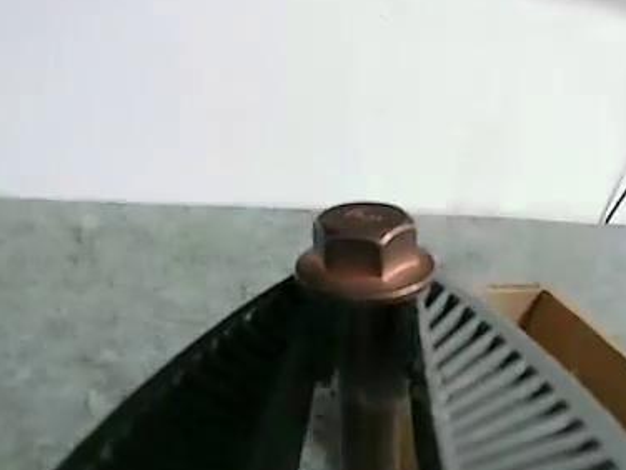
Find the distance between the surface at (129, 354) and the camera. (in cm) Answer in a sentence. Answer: In camera coordinates, the surface at (129, 354) has a depth of 36.6 cm.
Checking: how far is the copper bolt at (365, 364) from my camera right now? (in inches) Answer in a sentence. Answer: The copper bolt at (365, 364) lies at roughly 4.5 in from the camera.
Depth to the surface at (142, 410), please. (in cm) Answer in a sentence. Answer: The camera sees the surface at (142, 410) at a depth of 10.2 cm.
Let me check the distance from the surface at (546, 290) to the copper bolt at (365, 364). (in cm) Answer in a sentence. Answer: Between the surface at (546, 290) and the copper bolt at (365, 364), the distance is 36.7 cm.
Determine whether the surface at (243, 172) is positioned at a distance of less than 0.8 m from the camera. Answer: Yes
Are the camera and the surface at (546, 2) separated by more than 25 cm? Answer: Yes
